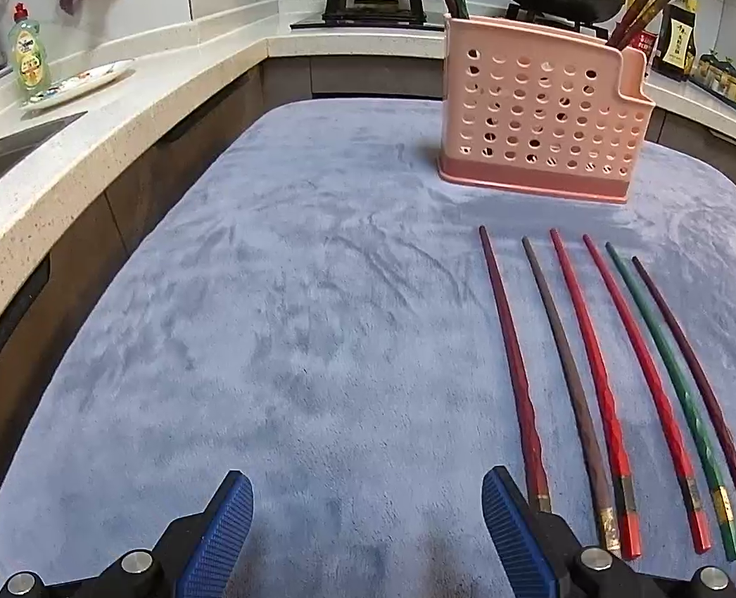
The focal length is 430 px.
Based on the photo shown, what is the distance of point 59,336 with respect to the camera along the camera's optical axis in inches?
11.34

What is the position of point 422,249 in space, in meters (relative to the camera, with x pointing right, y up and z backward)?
(0.036, 0.034, -0.287)

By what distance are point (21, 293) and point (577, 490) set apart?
35.1cm

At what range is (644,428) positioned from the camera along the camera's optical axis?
183mm

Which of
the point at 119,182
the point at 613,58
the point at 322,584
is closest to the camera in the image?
the point at 322,584

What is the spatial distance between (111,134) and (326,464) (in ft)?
1.105

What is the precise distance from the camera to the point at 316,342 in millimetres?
228

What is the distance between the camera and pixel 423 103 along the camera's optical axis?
21.02 inches

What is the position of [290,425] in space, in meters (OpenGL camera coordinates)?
(-0.036, -0.057, -0.190)

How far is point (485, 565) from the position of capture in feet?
0.462

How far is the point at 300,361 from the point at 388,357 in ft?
0.147

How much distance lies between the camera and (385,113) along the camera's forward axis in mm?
499

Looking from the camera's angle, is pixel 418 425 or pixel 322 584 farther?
pixel 418 425

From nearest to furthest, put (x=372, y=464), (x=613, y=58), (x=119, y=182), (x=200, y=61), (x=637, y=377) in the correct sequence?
(x=372, y=464) → (x=637, y=377) → (x=613, y=58) → (x=119, y=182) → (x=200, y=61)

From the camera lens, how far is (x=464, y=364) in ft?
0.709

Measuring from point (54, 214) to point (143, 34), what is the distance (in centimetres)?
64.0

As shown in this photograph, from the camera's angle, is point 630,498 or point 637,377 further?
point 637,377

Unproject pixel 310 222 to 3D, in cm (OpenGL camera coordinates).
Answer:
(-4.2, 5.7, -31.3)

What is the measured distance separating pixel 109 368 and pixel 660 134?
3.240ft

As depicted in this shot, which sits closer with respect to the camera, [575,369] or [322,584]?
[322,584]

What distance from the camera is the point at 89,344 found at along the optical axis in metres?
0.228

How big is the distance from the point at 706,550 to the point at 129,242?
51.1 cm

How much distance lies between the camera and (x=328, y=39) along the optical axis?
67.3 centimetres
